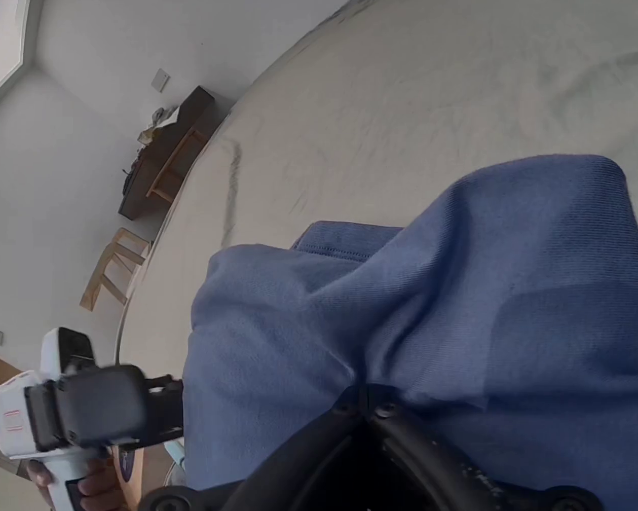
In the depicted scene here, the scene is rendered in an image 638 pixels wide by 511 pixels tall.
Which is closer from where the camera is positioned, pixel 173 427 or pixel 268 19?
pixel 173 427

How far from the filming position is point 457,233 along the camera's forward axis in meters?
0.096

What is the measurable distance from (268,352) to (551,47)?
0.282 m

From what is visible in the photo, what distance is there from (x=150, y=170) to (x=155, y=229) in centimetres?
89.4

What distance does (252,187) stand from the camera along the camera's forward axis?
1.228 ft

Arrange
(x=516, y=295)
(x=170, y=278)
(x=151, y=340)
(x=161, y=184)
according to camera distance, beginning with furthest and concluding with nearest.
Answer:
(x=161, y=184)
(x=170, y=278)
(x=151, y=340)
(x=516, y=295)

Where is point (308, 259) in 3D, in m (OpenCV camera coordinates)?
(-0.006, 0.002, 0.149)

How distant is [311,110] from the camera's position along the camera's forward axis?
0.373m

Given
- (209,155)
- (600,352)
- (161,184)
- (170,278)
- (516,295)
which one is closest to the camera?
(600,352)

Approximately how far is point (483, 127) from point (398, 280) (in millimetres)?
119

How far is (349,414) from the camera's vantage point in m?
0.080

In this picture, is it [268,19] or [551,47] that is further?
[268,19]

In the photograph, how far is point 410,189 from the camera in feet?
0.538

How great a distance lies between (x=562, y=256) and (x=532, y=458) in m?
0.070

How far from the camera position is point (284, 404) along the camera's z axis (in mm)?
118

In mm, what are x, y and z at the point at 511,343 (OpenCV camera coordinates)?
(60, 28, 74)

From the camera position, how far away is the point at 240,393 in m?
0.129

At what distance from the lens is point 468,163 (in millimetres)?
141

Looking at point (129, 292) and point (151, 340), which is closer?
point (151, 340)

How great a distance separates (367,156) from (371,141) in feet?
0.059

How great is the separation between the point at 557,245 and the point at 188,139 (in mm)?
1594

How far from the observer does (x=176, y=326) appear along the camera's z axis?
368 millimetres

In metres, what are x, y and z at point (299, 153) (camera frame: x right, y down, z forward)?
(-0.025, -0.116, 0.317)
